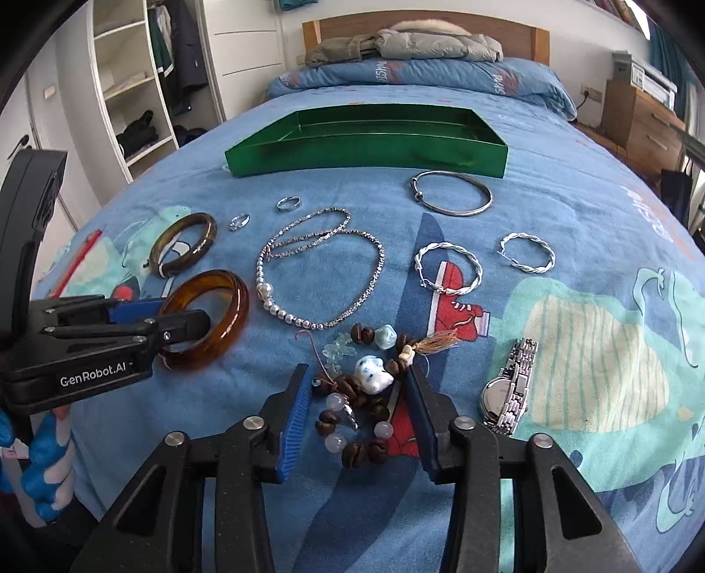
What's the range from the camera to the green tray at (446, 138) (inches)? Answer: ~7.9 inches
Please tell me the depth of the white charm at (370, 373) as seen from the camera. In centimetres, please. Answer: ~10.6 centimetres
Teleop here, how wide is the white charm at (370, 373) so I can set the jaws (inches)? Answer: ~0.4 inches
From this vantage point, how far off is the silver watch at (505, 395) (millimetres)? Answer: ~102 millimetres
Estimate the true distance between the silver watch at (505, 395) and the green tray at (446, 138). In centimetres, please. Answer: ~21.1 centimetres
